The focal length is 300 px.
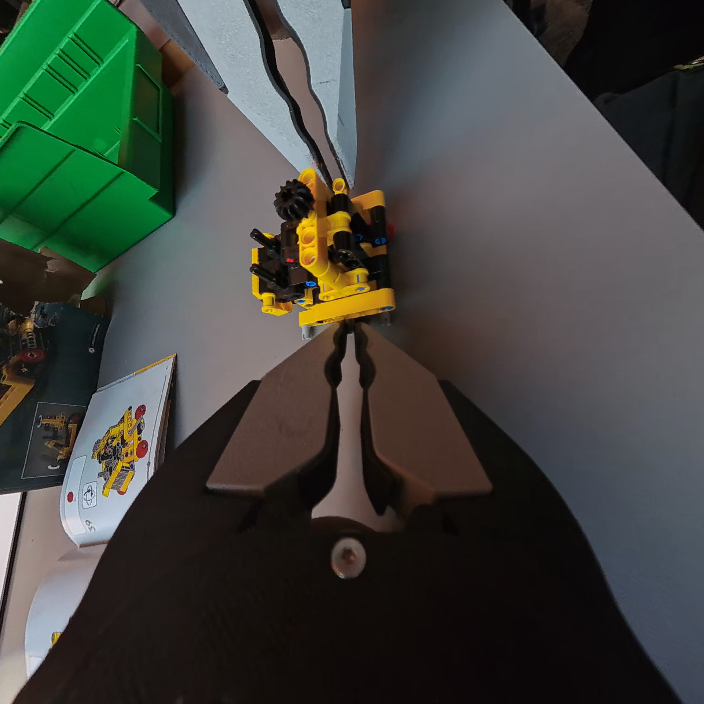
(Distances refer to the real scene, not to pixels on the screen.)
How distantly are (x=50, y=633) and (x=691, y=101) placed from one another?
1.869 feet

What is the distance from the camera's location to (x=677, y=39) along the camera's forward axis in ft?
1.733

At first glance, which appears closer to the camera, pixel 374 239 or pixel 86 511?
pixel 374 239

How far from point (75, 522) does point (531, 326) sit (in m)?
0.309

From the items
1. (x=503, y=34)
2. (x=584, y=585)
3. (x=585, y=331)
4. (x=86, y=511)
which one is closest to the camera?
(x=584, y=585)

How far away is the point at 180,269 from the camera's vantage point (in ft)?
0.815

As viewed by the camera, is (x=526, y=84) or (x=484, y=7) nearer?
(x=526, y=84)

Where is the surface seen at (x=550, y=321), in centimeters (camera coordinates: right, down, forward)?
(8.4, -1.3, 12.5)

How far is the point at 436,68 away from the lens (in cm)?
18.3

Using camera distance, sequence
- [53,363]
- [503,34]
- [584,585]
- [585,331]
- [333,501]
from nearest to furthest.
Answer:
1. [584,585]
2. [585,331]
3. [333,501]
4. [503,34]
5. [53,363]

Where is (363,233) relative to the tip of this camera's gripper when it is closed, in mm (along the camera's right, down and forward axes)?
(5, -36, -26)

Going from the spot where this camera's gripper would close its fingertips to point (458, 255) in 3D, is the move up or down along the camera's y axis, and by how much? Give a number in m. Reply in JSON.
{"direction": "up", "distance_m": 0.034}

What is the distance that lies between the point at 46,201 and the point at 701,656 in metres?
0.420

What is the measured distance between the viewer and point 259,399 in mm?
87

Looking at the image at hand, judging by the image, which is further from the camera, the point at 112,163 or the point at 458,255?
the point at 112,163

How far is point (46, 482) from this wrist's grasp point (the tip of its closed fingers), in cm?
25.4

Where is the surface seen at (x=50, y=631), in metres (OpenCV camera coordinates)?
(-0.177, 0.164, 0.173)

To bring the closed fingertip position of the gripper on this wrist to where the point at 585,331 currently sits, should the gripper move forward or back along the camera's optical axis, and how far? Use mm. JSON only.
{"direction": "back", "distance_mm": 34}

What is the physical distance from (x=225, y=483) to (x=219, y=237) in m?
0.224

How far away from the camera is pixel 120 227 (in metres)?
0.267

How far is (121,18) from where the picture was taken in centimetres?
28.0

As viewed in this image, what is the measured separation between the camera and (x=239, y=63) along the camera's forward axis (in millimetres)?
129

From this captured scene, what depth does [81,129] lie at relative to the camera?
0.348 metres

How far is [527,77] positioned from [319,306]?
16.6cm

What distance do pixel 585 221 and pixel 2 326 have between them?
1.170ft

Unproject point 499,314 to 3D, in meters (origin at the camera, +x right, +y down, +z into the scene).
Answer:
(0.067, -0.017, 0.134)

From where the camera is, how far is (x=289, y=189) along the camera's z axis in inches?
4.42
